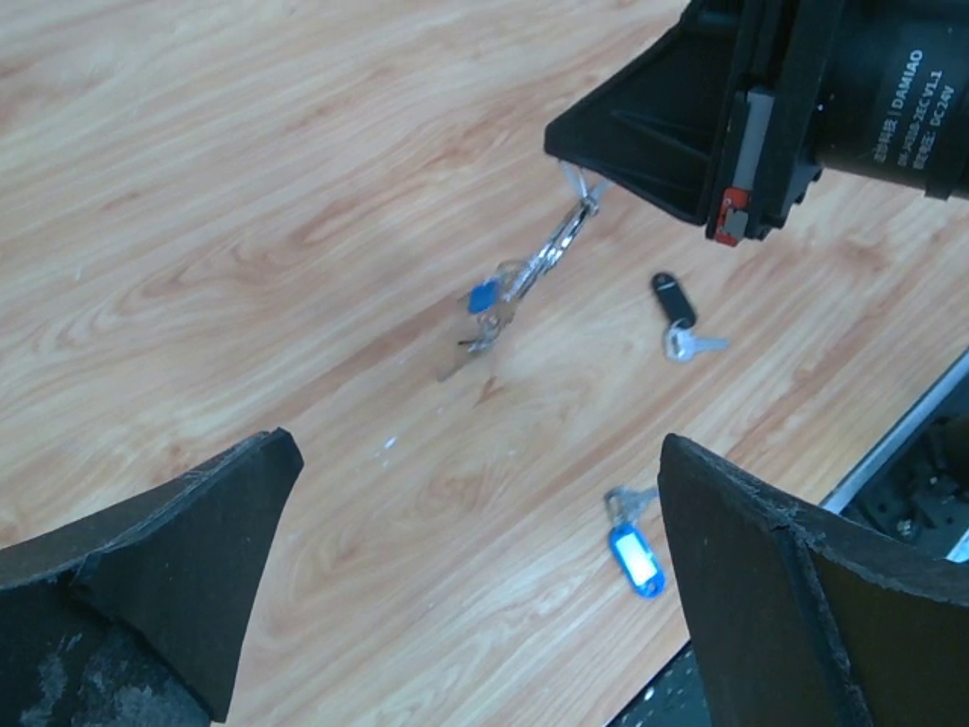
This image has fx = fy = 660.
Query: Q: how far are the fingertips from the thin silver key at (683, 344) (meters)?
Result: 0.364 meters in a straight line.
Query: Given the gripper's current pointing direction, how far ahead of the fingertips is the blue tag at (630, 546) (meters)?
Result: It's 0.095 meters.
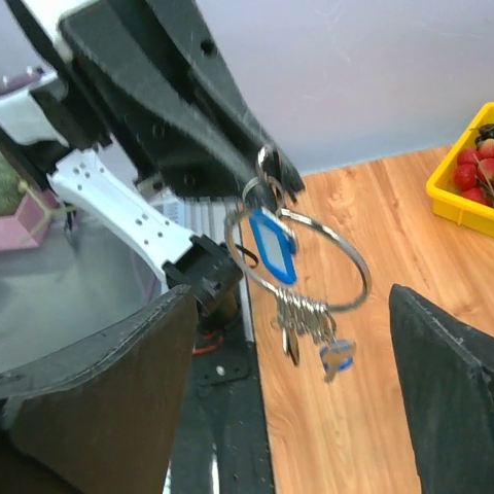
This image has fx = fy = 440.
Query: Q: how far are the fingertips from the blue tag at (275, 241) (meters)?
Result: 0.054 meters in a straight line.
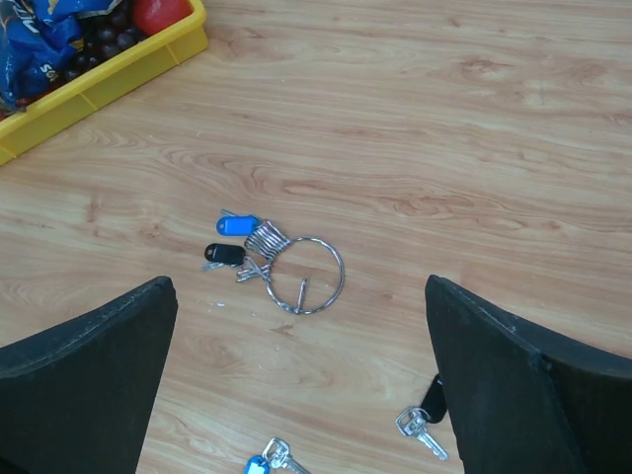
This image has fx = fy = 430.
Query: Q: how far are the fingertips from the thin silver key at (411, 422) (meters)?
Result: 0.305 meters in a straight line.
